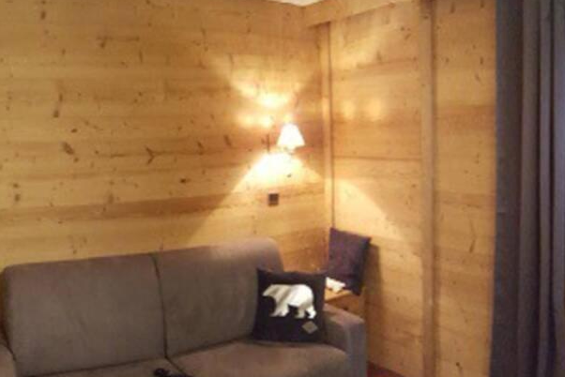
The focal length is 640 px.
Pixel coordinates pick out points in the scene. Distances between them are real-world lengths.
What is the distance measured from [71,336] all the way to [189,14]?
6.74ft

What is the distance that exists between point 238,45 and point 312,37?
0.67 meters

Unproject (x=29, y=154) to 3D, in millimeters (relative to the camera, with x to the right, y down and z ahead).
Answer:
(-1413, -190, 3563)

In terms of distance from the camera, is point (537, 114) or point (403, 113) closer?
point (537, 114)

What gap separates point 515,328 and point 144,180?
89.3 inches

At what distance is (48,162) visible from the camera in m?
3.60

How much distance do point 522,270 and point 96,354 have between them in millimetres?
2208

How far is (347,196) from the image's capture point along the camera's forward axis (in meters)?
4.49

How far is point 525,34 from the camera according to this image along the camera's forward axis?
3247 millimetres

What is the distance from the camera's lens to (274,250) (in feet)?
12.9

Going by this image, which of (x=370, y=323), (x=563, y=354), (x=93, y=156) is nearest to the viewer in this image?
(x=563, y=354)

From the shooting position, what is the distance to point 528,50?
3.22m

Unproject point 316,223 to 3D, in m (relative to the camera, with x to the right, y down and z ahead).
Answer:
(0.25, 0.26, 4.64)

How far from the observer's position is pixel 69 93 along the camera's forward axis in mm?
3641

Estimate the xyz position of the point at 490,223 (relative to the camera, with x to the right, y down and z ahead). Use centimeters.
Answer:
(115, 20, 352)

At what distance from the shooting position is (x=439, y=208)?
3793 millimetres

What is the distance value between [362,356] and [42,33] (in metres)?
2.51

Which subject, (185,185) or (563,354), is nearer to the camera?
(563,354)

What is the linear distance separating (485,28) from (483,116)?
481 millimetres

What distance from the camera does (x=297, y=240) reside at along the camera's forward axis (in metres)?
4.53

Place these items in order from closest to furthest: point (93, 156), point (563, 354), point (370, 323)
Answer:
point (563, 354) → point (93, 156) → point (370, 323)

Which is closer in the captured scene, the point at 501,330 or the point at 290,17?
the point at 501,330

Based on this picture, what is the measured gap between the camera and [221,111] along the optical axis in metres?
4.13
